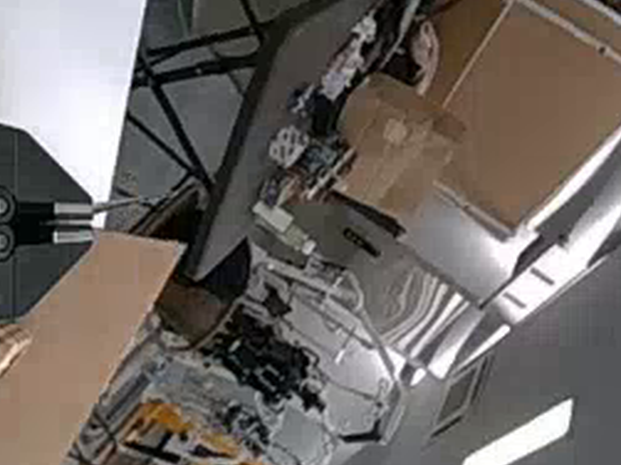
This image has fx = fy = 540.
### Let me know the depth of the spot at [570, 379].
About 362.4 centimetres.

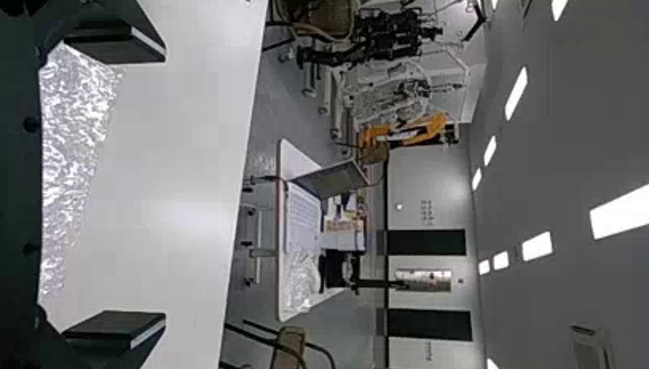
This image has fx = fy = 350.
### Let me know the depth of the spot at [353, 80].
About 529.6 centimetres.

